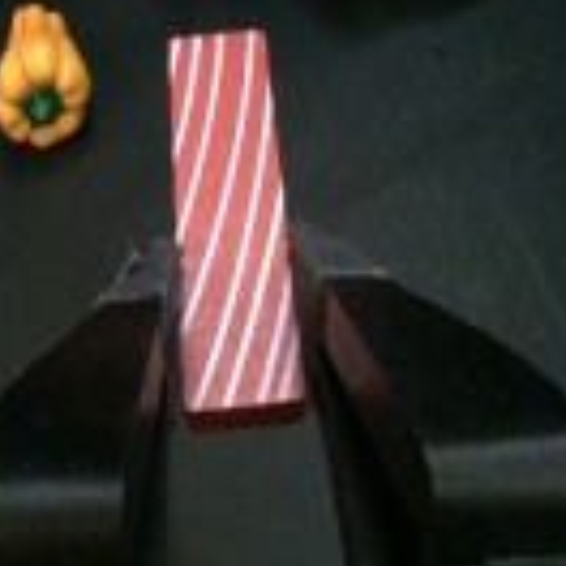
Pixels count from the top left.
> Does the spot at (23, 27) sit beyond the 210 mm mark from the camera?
Yes.
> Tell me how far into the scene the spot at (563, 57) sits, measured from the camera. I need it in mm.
About 382 mm.
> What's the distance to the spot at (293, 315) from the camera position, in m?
About 0.131 m.
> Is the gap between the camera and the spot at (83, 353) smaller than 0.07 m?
No.
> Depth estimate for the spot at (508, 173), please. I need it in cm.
About 36.3 cm.
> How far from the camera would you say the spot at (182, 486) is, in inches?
About 12.7 in.
